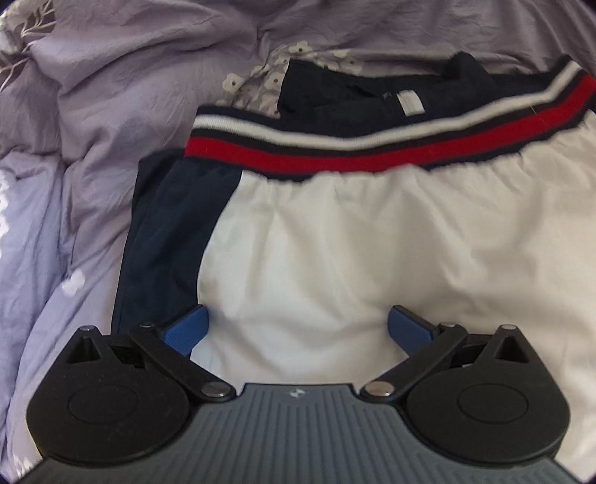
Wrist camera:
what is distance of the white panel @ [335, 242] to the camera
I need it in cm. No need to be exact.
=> 14
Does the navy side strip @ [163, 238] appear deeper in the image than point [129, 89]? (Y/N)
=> N.
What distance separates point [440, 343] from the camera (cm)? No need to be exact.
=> 8
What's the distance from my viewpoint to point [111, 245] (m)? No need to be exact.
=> 0.22
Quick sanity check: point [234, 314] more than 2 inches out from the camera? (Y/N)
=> Y.
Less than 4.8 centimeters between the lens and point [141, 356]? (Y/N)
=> N.
